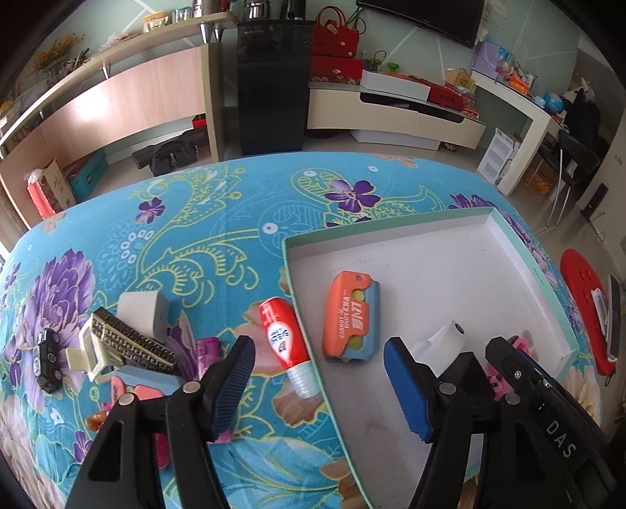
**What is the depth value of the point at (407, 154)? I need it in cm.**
127.7

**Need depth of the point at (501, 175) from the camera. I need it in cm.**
119.5

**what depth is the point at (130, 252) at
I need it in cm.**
20.1

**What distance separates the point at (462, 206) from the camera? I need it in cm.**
28.8

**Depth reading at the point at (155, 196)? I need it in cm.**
24.3

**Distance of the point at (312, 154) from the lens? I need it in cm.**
31.8

